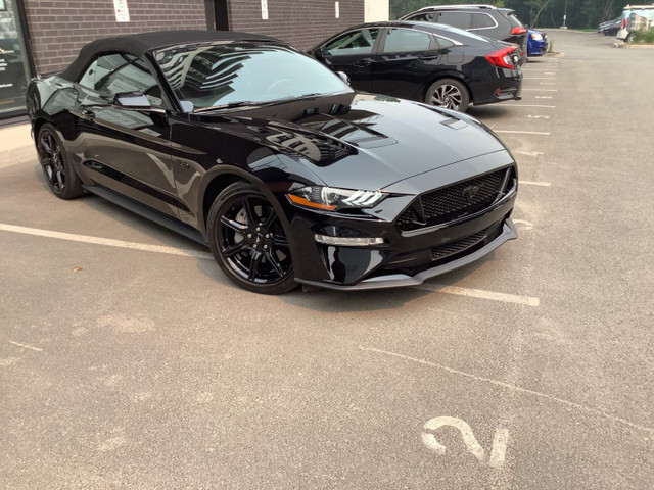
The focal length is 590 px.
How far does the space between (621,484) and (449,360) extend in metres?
1.02

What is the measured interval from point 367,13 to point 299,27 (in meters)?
7.18

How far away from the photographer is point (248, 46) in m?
4.97

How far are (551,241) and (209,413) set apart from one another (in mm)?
3131

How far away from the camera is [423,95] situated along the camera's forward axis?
9.29 meters

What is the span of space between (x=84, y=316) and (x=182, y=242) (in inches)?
51.9

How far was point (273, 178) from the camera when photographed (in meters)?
3.52

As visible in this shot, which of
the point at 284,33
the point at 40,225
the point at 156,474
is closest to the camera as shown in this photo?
the point at 156,474

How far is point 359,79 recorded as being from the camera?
32.0 feet

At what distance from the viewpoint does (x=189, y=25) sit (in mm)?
12328

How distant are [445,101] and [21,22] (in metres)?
6.44

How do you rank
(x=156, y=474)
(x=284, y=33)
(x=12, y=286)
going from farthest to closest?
(x=284, y=33), (x=12, y=286), (x=156, y=474)

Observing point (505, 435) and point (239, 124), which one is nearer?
point (505, 435)

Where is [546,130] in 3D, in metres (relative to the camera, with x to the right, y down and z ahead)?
(3.34, -1.75, 9.05)

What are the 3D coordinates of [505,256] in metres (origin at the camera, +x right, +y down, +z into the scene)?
(1.33, 0.09, 4.43)

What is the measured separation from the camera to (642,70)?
56.0ft

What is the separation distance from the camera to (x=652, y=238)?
4730mm

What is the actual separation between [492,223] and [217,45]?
2614 mm

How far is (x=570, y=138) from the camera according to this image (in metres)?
8.45

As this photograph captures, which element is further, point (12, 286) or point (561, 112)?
point (561, 112)

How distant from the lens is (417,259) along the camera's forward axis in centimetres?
347

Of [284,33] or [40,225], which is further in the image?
[284,33]

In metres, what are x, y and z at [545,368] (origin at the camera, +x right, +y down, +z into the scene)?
(1.12, 0.63, 3.06)
